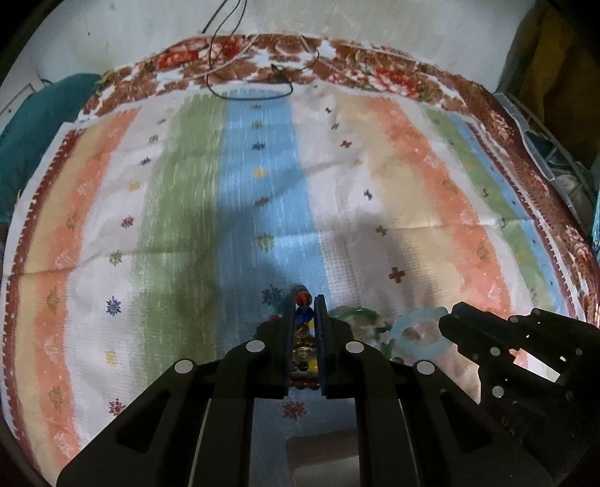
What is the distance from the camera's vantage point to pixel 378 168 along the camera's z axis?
335mm

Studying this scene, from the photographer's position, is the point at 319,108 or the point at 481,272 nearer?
the point at 481,272

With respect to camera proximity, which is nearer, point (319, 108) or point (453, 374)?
point (453, 374)

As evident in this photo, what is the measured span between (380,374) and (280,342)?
1.54 inches

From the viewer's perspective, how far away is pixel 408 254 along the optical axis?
0.27 metres

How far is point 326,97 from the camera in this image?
418 millimetres

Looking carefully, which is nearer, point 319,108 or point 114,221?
point 114,221

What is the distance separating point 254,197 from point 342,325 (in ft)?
0.73

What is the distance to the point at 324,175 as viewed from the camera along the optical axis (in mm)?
306

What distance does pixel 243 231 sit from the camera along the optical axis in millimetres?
253

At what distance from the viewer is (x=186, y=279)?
219 millimetres

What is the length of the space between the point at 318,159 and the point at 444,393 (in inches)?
12.90

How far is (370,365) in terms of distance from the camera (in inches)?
2.67

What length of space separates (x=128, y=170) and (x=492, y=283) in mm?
603

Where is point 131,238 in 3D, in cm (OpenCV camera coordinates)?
(-21.2, -1.0, 22.7)

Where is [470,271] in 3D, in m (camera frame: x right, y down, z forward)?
(0.243, 0.035, 0.272)

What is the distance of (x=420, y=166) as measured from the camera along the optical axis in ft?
1.19

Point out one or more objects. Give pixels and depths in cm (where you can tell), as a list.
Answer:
- thin dark cord (255, 99)
- striped cloth (262, 187): 28.8 cm
